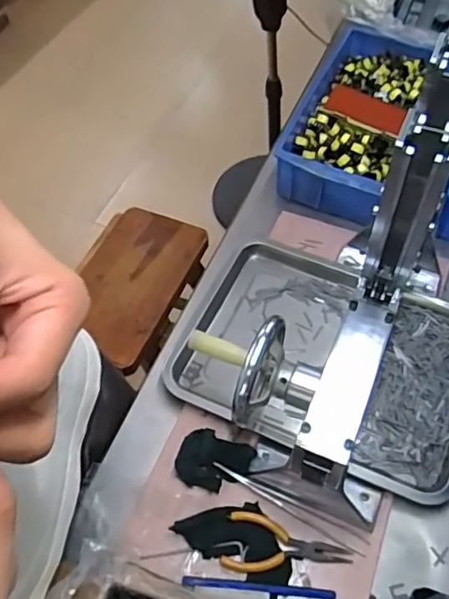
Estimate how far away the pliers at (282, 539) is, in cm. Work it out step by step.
Edges: (219, 562), (352, 553)
Physical size across the line of sight ~ 13.0 cm
Size in pixels = sqrt((352 - 219)**2 + (562 - 553)**2) = 133 px
Focal length ~ 560 px
Depth = focal length * physical size / size in pixels = 560 * 13.0 / 133 = 54.7 cm
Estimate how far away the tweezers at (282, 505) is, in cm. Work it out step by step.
Edges: (212, 464), (369, 544)
Physical size across the line of sight ~ 18.3 cm
Size in pixels = sqrt((369 - 212)**2 + (544 - 464)**2) = 176 px
Depth = focal length * physical size / size in pixels = 560 * 18.3 / 176 = 58.2 cm
